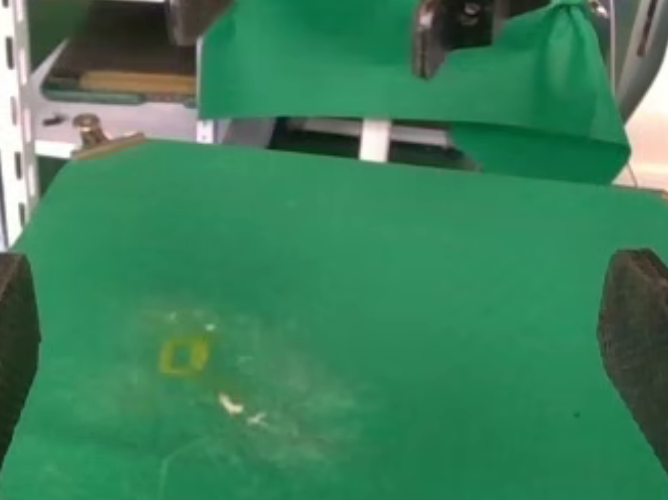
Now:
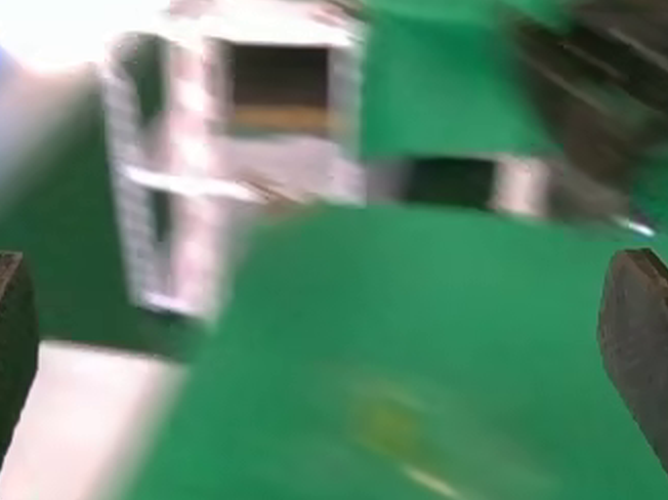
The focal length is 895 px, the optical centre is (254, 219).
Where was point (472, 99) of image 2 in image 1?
[322, 58]
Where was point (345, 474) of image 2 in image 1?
[145, 400]
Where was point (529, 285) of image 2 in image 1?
[351, 221]
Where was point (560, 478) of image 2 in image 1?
[363, 400]
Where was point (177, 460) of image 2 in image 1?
out of view
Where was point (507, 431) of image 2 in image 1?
[315, 357]
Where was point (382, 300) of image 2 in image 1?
[201, 233]
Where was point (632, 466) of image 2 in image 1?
[434, 388]
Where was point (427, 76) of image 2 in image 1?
[277, 34]
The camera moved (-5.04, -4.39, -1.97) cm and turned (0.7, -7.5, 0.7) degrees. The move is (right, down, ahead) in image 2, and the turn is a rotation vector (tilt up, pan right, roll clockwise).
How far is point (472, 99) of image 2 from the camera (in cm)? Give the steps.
Match in image 1: (322, 58)
Lens distortion: small
Corrected for the turn = (322, 58) rotated by (-0.7, 7.5, -0.7) degrees = (439, 65)
Parallax in y = 65 - 99 = -34 px
Pixels from centre = 65 - 219 = -154 px
Depth = (focal length * move down - pixels from centre * move ahead) / parallax = (895 * (-4.39) - (-154) * (-1.97)) / (-34) = (-3929.05 - 303.38) / (-34) = -4232.43 / (-34) = 124.5 cm
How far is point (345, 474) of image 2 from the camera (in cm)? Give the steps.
Match in image 1: (145, 400)
Lens distortion: small
Corrected for the turn = (145, 400) rotated by (-0.7, 7.5, -0.7) degrees = (265, 411)
Parallax in x = 265 - 345 = -80 px
Pixels from centre = 265 - 254 = 11 px
Depth = (focal length * move right - pixels from centre * move ahead) / parallax = (895 * (-5.04) - 11 * (-1.97)) / (-80) = (-4510.8 - (-21.67)) / (-80) = -4489.13 / (-80) = 56.1 cm
